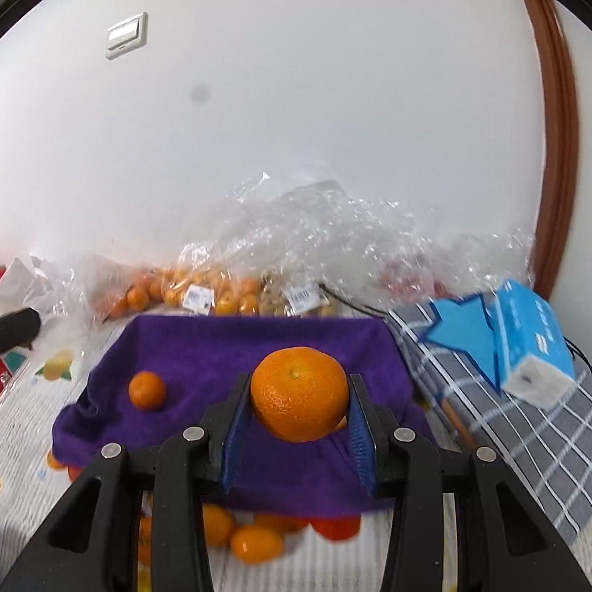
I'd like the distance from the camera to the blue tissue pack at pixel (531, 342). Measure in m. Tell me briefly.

Looks like 0.204 meters.

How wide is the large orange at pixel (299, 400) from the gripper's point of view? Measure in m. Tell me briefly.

0.038 meters or so.

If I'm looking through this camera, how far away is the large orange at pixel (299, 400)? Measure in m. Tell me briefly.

I'd say 0.098 meters.

